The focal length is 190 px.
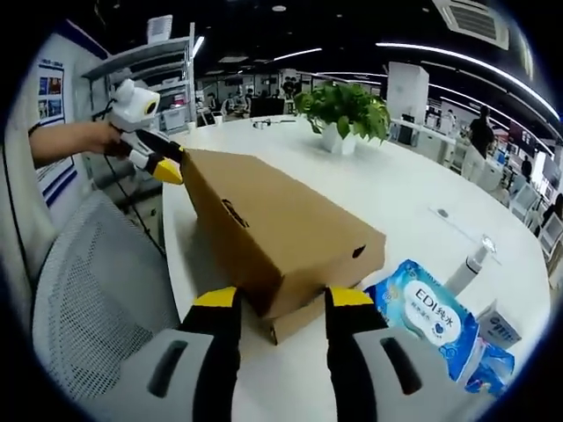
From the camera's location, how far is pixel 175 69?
221.4 cm

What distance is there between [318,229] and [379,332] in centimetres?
8.1

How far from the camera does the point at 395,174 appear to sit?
549 millimetres

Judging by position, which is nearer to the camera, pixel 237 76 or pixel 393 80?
pixel 393 80

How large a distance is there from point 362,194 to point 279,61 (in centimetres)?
658.5

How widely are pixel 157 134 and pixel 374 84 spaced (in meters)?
6.47

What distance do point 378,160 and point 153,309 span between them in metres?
0.81

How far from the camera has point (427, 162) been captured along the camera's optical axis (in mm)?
706

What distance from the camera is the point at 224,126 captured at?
1.30 meters

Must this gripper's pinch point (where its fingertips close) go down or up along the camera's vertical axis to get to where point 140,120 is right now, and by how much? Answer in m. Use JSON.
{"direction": "up", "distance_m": 0.194}

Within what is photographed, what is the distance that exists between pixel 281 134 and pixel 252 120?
68.0cm

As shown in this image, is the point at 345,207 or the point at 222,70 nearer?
the point at 345,207

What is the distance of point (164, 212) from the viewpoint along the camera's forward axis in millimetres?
374

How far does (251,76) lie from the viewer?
5.08 m

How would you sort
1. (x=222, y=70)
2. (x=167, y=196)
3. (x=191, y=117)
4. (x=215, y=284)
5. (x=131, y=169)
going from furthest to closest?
(x=222, y=70) > (x=191, y=117) > (x=131, y=169) > (x=167, y=196) > (x=215, y=284)

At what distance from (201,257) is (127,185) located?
5.192 feet

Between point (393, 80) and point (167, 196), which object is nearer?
point (167, 196)

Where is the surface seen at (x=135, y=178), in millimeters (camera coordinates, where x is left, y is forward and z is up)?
(1329, 1284, 271)

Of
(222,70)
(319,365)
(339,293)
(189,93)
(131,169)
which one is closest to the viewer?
(339,293)

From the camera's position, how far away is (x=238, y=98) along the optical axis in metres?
5.24

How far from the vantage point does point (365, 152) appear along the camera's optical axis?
2.372ft

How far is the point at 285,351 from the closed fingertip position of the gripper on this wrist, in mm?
110

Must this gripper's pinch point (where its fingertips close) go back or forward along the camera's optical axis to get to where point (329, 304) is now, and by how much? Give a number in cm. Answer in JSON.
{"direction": "back", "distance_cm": 4.1}

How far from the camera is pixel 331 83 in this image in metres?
0.53

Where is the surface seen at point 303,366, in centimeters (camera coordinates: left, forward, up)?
(-2.2, 14.5, -17.1)

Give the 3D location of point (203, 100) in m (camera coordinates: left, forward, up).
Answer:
(2.536, 4.874, 3.457)

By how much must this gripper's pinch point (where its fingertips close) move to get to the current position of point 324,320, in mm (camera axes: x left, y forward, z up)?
(-40, 65, -82)
